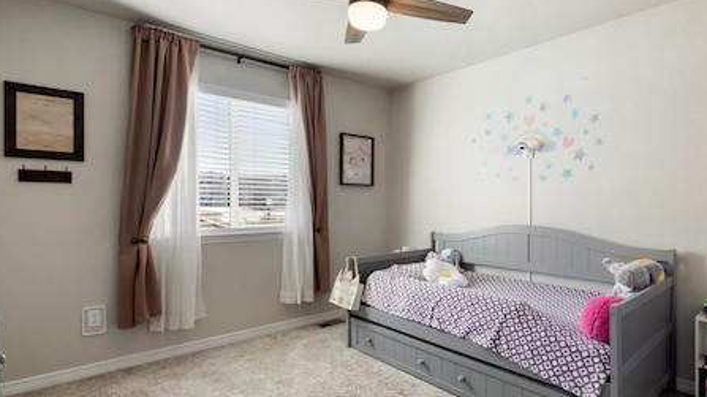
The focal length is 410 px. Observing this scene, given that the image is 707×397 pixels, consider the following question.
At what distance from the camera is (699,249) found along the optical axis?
232 centimetres

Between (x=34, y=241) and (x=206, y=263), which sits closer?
(x=34, y=241)

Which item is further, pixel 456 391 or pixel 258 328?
pixel 258 328

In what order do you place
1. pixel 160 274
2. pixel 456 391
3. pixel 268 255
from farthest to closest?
1. pixel 268 255
2. pixel 160 274
3. pixel 456 391

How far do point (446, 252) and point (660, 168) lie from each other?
172 centimetres

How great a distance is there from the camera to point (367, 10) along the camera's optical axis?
197 cm

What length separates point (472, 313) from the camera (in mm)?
2329

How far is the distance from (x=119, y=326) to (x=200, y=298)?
54 cm

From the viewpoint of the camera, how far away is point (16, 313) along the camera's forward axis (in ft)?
8.85

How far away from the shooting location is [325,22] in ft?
9.59

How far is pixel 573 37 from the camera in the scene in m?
2.93

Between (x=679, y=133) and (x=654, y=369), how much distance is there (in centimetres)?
143

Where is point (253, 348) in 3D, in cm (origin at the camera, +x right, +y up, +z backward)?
(-78, -120, -334)

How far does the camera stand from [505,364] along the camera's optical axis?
2179 mm

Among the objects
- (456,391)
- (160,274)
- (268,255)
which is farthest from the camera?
(268,255)

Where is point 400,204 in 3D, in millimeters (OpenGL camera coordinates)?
(527, -70, -4401)

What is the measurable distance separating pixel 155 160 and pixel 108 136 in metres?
0.33

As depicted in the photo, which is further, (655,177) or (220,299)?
(220,299)

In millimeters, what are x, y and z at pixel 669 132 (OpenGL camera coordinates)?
(2009, 421, -2450)

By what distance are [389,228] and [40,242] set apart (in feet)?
9.75

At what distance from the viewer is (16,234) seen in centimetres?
271

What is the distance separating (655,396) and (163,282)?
3.29m

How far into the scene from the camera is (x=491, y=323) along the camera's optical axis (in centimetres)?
221
